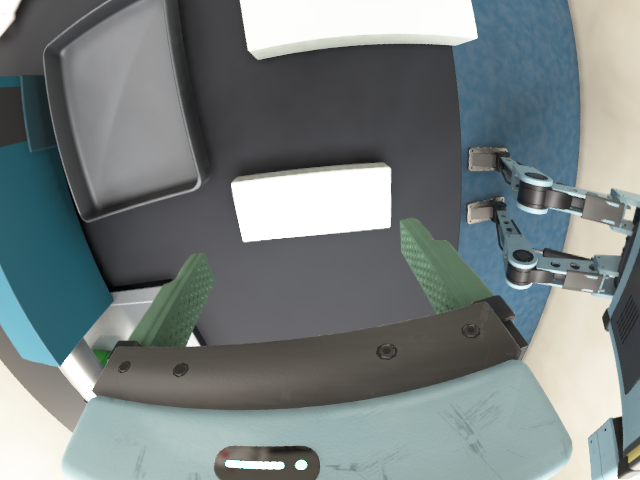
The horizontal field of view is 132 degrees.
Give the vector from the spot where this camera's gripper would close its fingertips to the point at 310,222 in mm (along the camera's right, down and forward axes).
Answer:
(3, -20, 60)

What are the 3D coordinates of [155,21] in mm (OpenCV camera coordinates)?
(-132, -175, 145)

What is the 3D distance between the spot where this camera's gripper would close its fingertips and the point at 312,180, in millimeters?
68

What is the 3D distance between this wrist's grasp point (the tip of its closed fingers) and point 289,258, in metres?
0.10

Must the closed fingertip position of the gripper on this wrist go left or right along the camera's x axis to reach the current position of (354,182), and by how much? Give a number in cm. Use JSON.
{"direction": "right", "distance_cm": 3.5}

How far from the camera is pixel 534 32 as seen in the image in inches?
26.68

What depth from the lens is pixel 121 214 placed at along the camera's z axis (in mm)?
220

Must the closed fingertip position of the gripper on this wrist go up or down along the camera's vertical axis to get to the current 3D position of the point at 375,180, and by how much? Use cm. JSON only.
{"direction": "up", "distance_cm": 5.1}

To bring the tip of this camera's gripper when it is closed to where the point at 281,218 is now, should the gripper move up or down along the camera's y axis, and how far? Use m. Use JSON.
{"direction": "up", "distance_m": 0.023}

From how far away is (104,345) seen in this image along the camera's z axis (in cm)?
28.5

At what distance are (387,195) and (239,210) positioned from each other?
11.4cm

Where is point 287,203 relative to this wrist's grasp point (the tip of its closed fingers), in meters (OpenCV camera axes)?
(-0.014, -0.034, 0.053)

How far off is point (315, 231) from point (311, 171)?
47mm

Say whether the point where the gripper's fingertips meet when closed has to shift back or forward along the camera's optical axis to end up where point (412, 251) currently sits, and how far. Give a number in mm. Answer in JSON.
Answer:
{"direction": "back", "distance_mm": 23}

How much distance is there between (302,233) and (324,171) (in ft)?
0.17

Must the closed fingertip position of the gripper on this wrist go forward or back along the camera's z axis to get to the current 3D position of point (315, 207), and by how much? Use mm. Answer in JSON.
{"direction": "forward", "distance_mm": 55}

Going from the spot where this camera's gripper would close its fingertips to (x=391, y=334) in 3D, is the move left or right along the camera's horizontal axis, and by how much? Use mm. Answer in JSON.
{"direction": "right", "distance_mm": 27}

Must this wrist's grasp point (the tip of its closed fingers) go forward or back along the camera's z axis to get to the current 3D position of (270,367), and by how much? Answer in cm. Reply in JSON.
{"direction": "back", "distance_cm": 9.5}

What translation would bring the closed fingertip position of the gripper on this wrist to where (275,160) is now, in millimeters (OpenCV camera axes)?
(-25, -69, 57)

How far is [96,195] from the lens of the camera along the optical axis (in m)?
0.21
